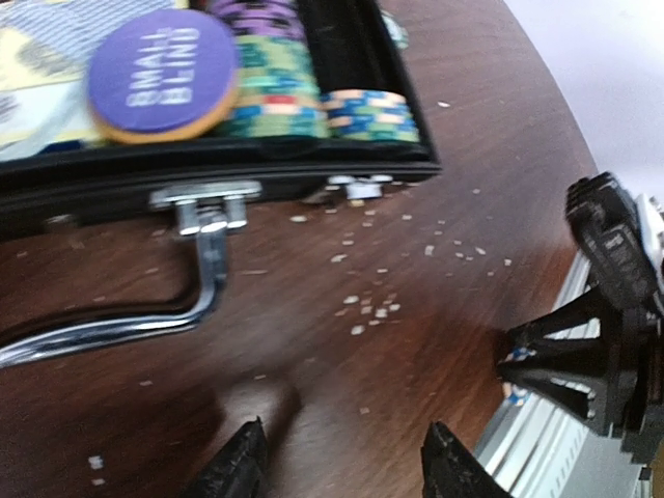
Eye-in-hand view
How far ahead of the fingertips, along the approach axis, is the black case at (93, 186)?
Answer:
About 0.010 m.
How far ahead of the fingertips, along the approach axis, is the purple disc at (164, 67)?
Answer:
About 0.031 m.
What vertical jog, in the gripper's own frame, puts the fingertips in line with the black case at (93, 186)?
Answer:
It's 0.074 m up in the gripper's frame.
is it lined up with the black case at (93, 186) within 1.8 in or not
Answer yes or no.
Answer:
no
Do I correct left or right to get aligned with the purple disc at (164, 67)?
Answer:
Going by the photo, left.
